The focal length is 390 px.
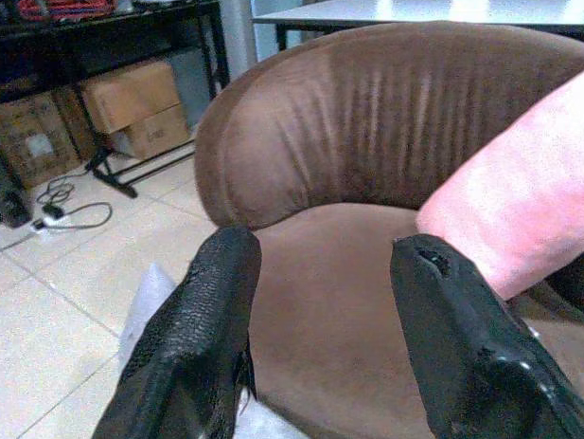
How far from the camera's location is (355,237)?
78.5 centimetres

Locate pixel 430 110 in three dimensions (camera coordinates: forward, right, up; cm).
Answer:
(79.6, 28.8, 22.6)

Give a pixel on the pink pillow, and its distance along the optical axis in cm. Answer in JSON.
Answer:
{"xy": [520, 207], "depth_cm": 53.0}

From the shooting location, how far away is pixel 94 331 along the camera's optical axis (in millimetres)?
1143

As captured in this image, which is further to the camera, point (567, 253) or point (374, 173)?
point (374, 173)

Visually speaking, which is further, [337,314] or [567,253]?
[337,314]

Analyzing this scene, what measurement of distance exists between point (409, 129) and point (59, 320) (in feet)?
3.759

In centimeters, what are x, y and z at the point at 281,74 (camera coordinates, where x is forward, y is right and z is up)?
(83.2, -2.1, 31.2)

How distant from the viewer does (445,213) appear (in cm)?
64.5

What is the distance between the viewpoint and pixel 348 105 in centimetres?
84.5

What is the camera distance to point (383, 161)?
85.3cm

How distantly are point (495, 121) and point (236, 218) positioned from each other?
0.551 metres

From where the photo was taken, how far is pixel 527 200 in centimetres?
52.3

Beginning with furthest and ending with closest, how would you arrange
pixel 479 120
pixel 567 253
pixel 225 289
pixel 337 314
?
1. pixel 479 120
2. pixel 337 314
3. pixel 567 253
4. pixel 225 289

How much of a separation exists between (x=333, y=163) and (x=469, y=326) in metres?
0.833

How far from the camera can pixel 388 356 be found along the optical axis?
0.550 metres

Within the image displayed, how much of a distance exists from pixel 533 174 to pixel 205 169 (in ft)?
1.871

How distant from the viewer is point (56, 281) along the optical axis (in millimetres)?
1332
